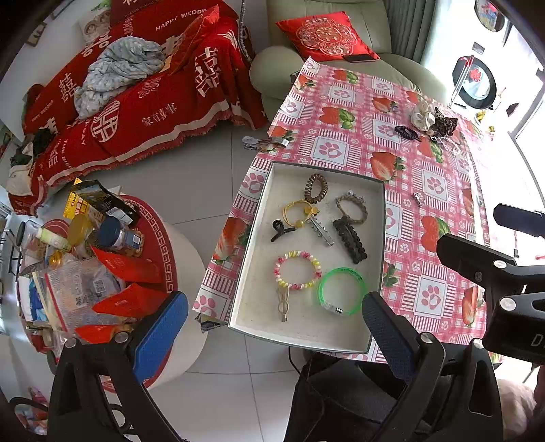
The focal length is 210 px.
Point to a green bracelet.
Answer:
(341, 291)

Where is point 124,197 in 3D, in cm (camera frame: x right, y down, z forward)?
(-59.7, -13.9, 67.4)

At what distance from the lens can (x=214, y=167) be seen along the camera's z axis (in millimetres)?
1060

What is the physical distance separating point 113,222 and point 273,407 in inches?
37.03

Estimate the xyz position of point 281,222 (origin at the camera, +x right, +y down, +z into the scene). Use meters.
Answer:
(0.011, -0.016, 0.335)

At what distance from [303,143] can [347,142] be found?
97 millimetres

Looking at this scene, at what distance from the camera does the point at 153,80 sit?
2.601 ft

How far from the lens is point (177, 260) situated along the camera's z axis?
0.585 meters

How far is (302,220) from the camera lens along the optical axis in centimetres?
35.4

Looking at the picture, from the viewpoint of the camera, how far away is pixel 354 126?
16.81 inches

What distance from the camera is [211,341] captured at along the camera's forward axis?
79.5cm

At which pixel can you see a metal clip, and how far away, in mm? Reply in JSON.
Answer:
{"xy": [262, 142], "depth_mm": 437}

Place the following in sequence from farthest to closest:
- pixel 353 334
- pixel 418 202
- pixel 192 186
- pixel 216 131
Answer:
pixel 216 131 > pixel 192 186 > pixel 418 202 > pixel 353 334

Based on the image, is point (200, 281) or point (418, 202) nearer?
point (418, 202)

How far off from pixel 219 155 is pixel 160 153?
0.440 meters

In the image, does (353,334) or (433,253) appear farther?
(433,253)

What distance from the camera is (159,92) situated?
0.783 metres

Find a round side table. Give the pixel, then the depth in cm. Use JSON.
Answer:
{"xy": [159, 238], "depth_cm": 59.8}

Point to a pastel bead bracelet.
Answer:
(297, 270)

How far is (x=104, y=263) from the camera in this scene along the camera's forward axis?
36.0 cm

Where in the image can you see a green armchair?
(366, 23)

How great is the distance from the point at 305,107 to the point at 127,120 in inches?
40.37

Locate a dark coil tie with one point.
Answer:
(407, 132)
